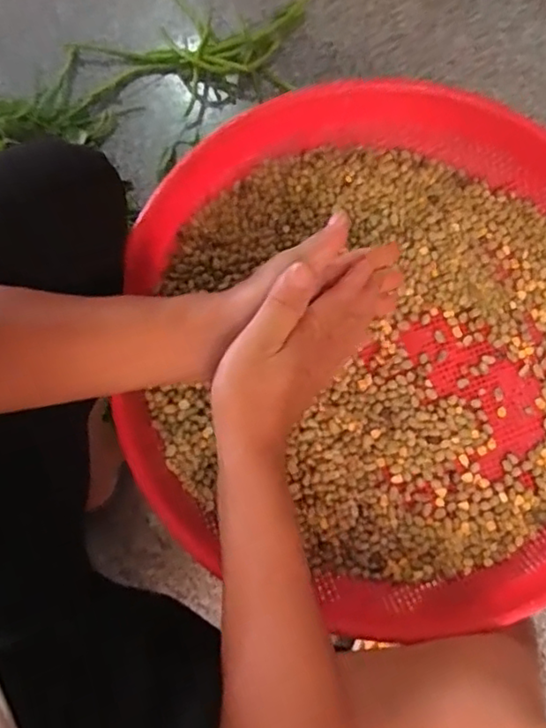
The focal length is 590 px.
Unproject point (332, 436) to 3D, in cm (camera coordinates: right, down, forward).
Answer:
(5.4, 6.2, 50.3)

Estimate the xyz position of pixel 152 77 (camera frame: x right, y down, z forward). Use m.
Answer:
(-0.166, -0.415, 0.878)

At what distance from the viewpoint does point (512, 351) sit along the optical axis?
521mm

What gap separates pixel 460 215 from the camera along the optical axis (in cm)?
54.9

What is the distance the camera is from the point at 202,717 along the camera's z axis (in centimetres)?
41.8

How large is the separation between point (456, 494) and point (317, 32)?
740 mm

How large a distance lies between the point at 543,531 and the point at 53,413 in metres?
0.43

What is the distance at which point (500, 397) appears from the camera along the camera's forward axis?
1.684 feet

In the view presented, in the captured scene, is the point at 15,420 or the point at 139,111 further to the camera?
the point at 139,111

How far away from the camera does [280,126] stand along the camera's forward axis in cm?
54.0

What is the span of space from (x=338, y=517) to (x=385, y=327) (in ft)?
0.57

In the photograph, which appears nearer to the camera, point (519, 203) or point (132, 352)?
point (132, 352)

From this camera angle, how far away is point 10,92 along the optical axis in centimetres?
86.9

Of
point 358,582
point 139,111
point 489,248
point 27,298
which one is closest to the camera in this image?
point 27,298

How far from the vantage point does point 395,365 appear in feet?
1.71

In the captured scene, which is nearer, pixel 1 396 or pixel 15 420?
pixel 1 396

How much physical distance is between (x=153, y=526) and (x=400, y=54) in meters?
0.77

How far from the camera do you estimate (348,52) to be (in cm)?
89.5

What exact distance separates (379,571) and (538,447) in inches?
7.04

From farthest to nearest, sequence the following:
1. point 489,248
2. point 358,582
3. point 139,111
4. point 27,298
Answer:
point 139,111, point 489,248, point 358,582, point 27,298

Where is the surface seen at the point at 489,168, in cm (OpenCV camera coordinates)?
(21.7, -19.3, 55.7)

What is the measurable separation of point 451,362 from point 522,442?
0.10 meters

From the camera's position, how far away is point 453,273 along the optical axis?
53.5 centimetres
